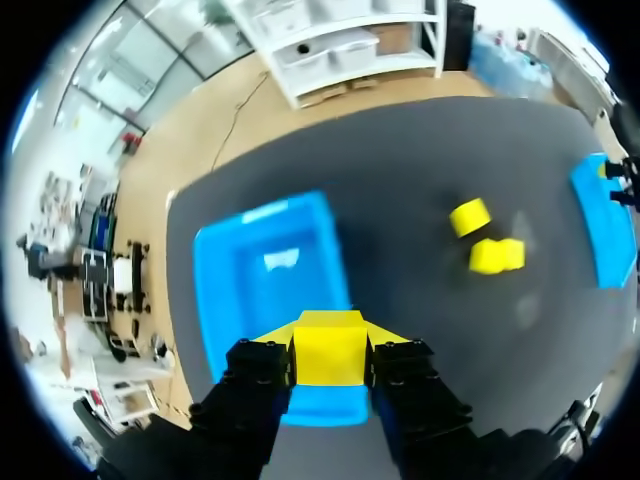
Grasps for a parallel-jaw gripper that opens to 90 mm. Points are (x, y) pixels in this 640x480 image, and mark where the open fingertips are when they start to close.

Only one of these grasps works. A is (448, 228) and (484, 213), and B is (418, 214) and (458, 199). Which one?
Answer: A

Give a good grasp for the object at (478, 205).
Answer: [[438, 224], [492, 216]]

